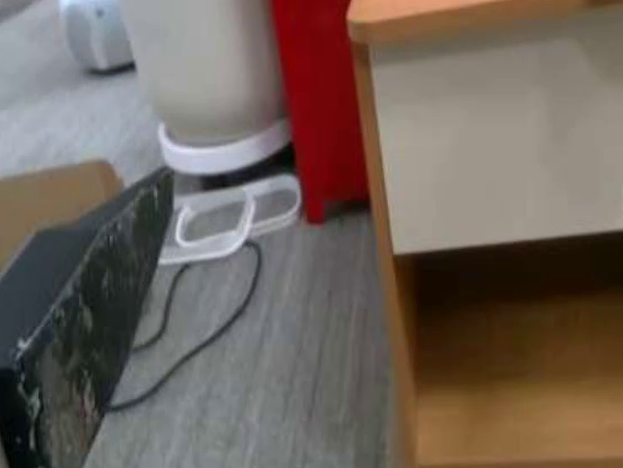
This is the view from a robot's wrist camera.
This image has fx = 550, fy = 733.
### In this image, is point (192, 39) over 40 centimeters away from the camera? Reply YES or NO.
YES

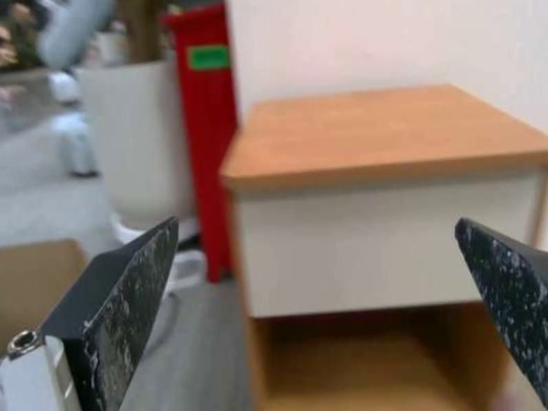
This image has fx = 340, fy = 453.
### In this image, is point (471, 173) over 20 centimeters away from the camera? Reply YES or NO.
YES

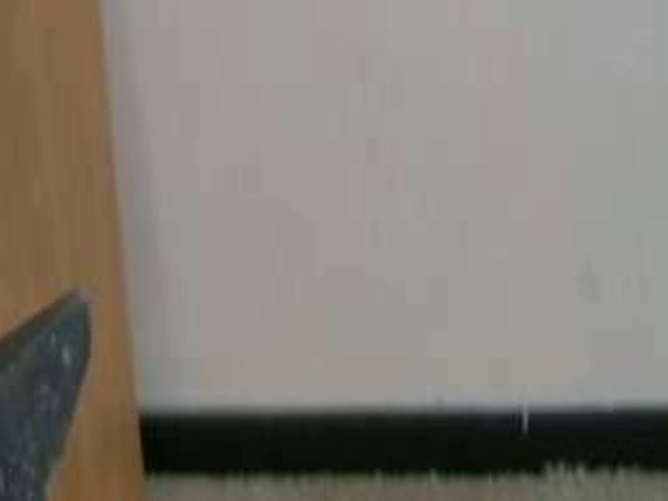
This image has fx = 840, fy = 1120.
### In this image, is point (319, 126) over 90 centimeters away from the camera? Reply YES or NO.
NO

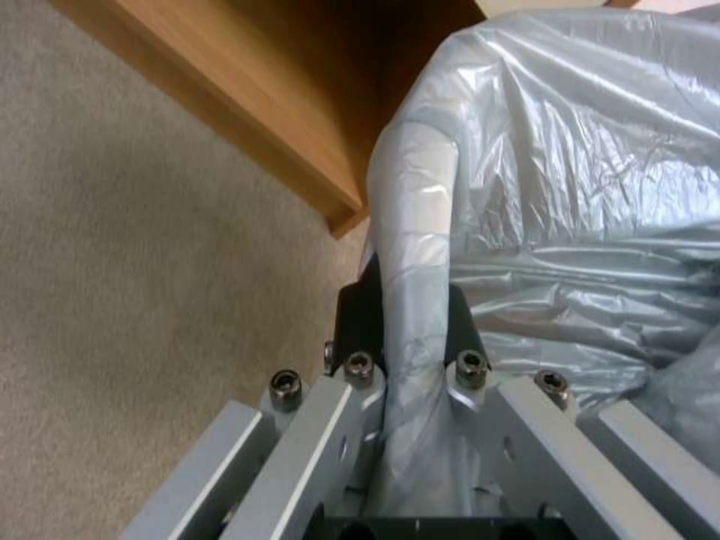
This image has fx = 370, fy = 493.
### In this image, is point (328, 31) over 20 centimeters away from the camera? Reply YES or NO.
YES

